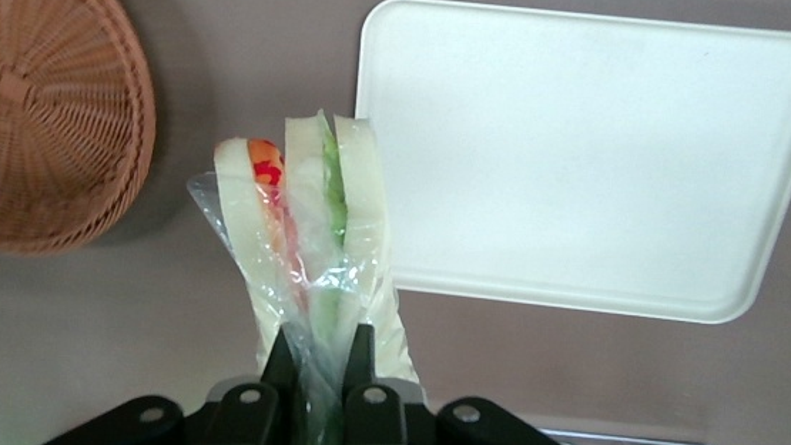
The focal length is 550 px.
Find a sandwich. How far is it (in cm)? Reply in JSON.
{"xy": [311, 211], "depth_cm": 16.7}
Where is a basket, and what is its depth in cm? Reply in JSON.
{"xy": [10, 97], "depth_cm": 50.3}
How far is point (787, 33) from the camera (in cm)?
44.3
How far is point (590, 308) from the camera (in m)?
0.534
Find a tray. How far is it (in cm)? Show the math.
Position in the image: (580, 153)
Edge pixels: (570, 307), (596, 16)
Size in pixels = sqrt((596 - 570)**2 + (307 - 16)**2) = 292 px
True size ~ 27.1 cm
Depth = focal length * true size / size in pixels = 550 * 27.1 / 292 = 51.0 cm
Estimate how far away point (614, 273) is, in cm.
52.1
